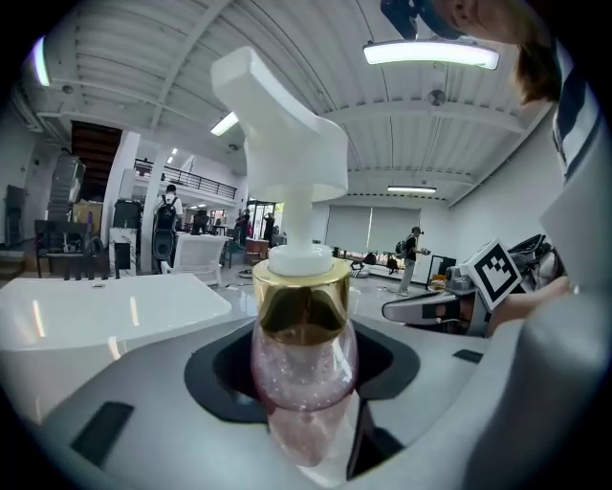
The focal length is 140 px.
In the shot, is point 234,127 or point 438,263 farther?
point 438,263

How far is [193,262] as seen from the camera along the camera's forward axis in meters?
1.103

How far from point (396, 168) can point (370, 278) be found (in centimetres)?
324.6

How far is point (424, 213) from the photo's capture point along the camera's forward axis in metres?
3.946

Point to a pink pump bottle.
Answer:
[304, 374]

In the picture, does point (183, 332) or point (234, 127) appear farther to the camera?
point (234, 127)

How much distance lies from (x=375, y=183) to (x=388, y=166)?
1.004m

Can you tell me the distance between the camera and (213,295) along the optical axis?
29.84 inches

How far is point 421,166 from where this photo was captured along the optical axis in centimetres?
233.8

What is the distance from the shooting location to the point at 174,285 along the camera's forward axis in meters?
0.745

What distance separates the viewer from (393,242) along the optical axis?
4.534m

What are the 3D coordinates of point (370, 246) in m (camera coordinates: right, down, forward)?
(2.379, 0.037, 4.885)

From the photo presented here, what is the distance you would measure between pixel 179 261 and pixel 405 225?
5693mm

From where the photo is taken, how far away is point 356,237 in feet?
16.618

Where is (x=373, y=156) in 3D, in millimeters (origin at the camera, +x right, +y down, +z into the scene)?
(1430, -1835, 2531)

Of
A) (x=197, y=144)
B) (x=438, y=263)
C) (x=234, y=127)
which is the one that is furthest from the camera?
(x=438, y=263)

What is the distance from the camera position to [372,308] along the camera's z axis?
2262mm

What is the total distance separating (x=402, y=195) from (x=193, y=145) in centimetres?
608.7
